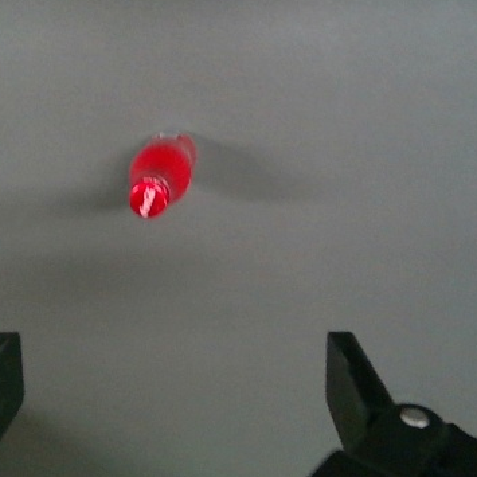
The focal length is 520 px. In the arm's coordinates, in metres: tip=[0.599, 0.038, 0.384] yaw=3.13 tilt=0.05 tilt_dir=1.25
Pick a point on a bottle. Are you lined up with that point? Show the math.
Bottle: pixel (160, 169)
Where the gripper would land: (199, 147)
Error right in the picture ~ -0.025 m
Error up in the picture ~ 0.007 m (as if seen from straight overhead; perspective puts the point's pixel below the landing spot)
Picture right, in the arm's axes = (cos(yaw), sin(yaw)) = (cos(3.13), sin(3.13)) = (-1.000, 0.012)
Picture up, in the arm's axes = (-sin(yaw), cos(yaw)) = (-0.012, -1.000)
Move = error right * picture right + error up * picture up = -0.025 * (-1.000, 0.012) + 0.007 * (-0.012, -1.000) = (0.025, -0.007) m
New position = tip + move = (0.599, 0.038) + (0.025, -0.007) = (0.624, 0.031) m
Length of the move = sqrt(0.025**2 + (-0.007)**2) = 0.026 m
Lined up (within 0.02 m)? 0.026 >= 0.02, so no
